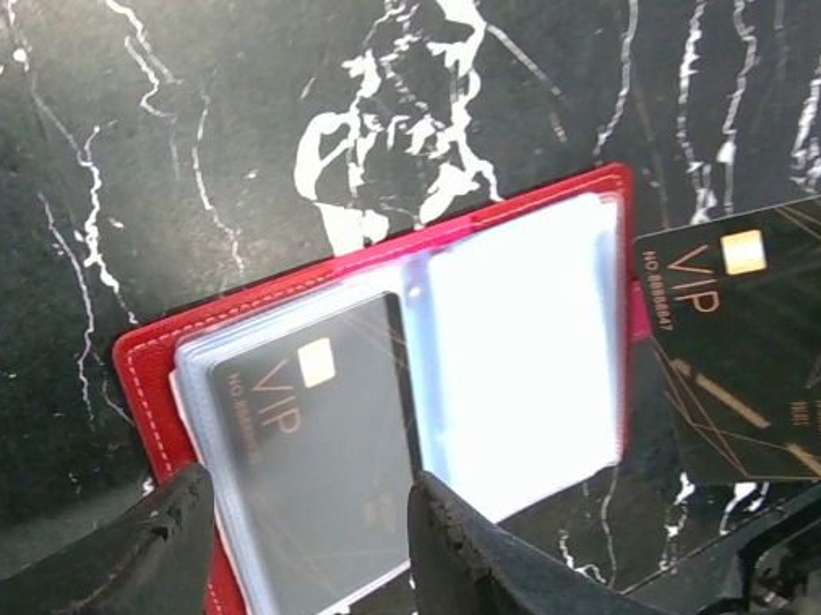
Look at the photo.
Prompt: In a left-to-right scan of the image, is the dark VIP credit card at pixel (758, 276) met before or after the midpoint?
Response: after

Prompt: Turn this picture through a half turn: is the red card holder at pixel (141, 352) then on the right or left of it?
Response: right

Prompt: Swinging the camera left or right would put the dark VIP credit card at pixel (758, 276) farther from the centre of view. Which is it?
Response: left

